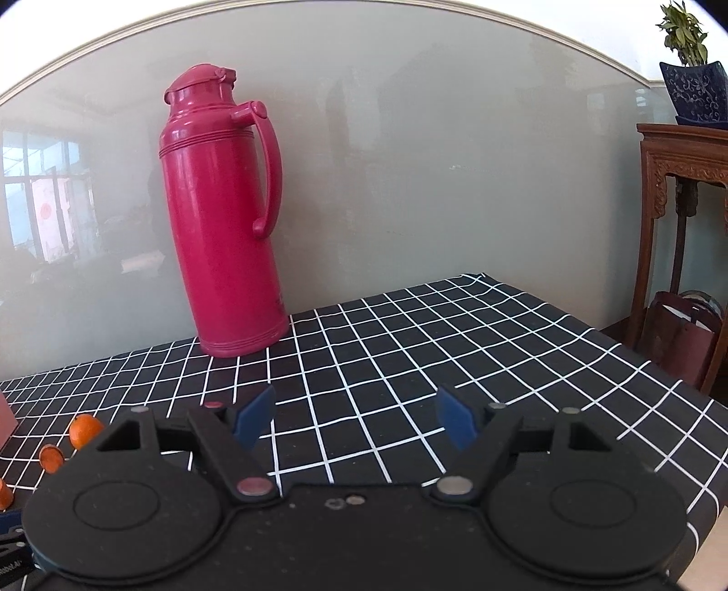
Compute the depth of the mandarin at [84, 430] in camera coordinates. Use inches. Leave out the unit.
9.1
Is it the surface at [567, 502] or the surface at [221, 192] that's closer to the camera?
surface at [567, 502]
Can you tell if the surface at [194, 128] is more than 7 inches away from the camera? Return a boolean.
true
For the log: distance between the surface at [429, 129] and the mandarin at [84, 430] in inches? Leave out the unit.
25.0
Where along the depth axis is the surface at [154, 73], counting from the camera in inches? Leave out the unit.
14.1
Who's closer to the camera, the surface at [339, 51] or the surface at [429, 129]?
surface at [339, 51]
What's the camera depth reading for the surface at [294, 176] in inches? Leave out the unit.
18.8
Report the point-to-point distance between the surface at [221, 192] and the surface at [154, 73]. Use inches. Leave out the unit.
11.0
